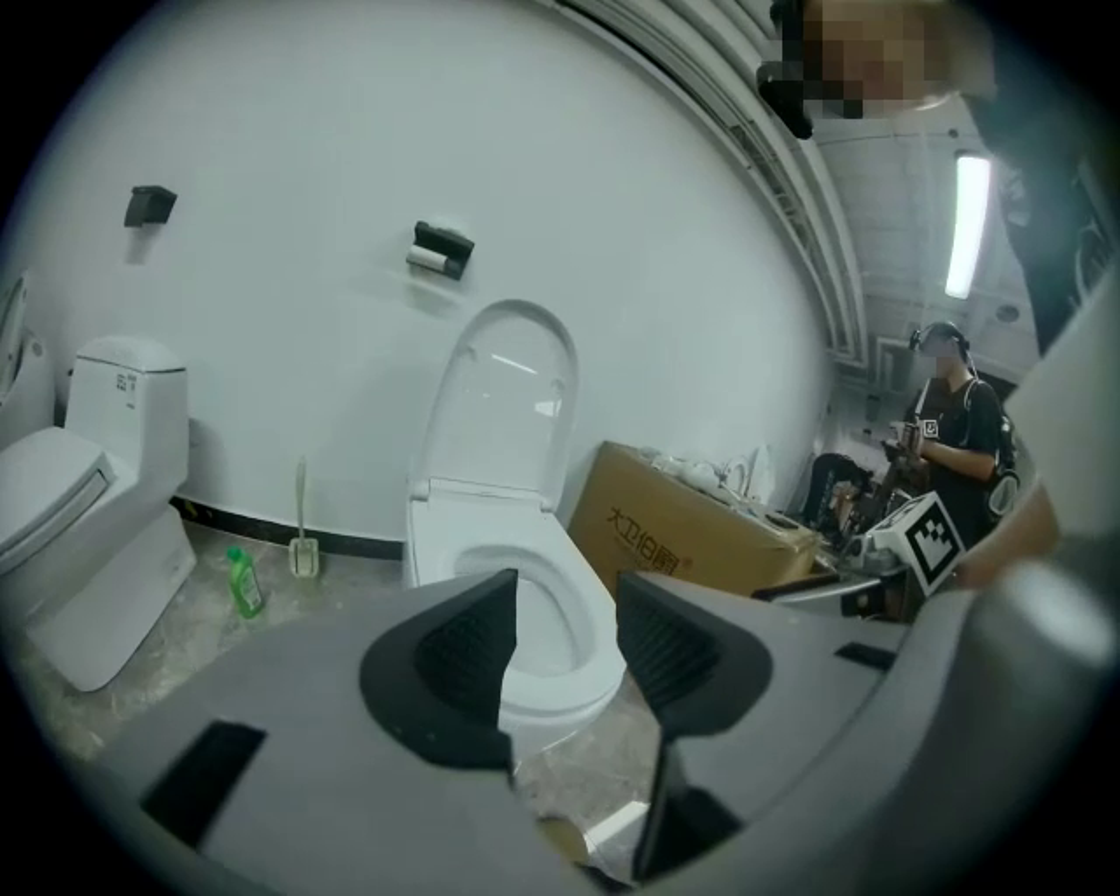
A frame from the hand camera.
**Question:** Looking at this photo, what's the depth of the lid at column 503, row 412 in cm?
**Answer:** The depth is 66.0 cm.

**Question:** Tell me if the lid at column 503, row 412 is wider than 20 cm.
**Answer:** Yes

